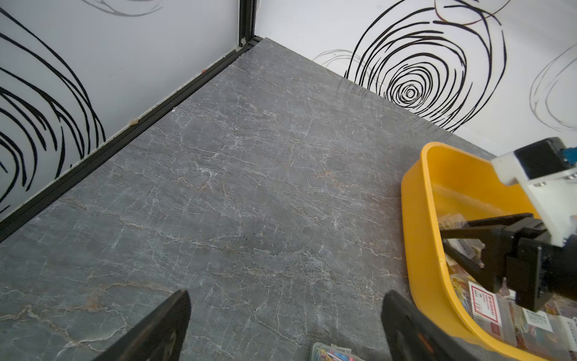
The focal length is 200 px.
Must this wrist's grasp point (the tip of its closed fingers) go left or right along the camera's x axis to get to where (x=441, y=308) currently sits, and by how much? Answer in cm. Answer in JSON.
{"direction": "right", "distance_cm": 15.5}

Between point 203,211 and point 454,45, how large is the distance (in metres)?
0.56

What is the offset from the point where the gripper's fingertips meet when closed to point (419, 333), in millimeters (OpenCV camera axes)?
(45, -2, -26)

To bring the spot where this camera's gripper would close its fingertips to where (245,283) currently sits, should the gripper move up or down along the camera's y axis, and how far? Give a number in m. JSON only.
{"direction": "down", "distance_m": 0.052}

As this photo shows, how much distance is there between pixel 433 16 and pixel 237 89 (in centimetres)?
40.8

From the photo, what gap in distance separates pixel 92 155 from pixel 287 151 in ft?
0.95

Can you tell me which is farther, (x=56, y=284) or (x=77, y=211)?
(x=77, y=211)

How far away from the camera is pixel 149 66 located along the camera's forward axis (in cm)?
33.0

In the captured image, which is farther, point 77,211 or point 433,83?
point 433,83

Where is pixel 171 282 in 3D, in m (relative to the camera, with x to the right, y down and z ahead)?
(-0.116, 0.094, 0.204)

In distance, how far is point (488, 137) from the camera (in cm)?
49.2

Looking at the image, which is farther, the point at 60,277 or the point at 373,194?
the point at 373,194

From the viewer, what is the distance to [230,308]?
20.4 cm

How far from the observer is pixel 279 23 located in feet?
1.65

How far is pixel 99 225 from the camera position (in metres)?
0.21

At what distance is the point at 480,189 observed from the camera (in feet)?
1.11

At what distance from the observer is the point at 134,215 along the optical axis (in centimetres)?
22.7

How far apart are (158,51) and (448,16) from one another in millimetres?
537

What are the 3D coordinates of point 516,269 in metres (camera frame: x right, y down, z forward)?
(0.228, 0.080, 0.199)

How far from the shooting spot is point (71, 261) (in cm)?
19.4

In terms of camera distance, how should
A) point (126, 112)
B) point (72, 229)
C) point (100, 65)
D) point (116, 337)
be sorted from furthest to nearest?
point (126, 112)
point (100, 65)
point (72, 229)
point (116, 337)

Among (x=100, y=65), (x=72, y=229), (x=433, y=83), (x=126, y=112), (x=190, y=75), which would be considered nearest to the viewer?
(x=72, y=229)

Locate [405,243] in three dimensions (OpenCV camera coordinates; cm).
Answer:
(16.3, 7.8, 27.6)

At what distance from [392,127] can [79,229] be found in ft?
1.70

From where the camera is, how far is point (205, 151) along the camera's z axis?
0.955ft

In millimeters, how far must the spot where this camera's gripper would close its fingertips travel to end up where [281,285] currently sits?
143

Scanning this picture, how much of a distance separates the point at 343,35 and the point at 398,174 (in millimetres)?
336
